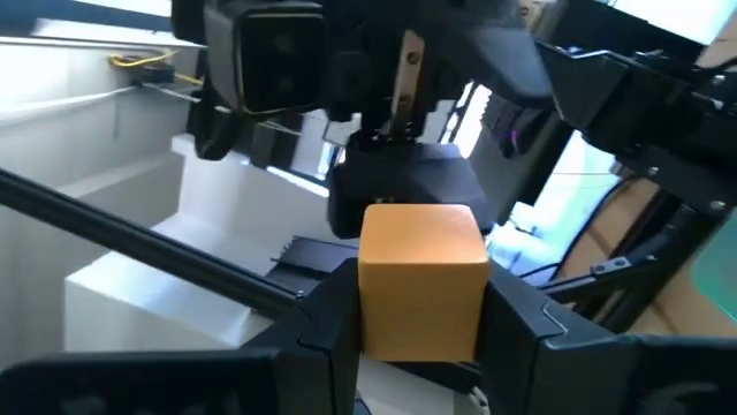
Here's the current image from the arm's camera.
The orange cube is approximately 2.9 cm in width.
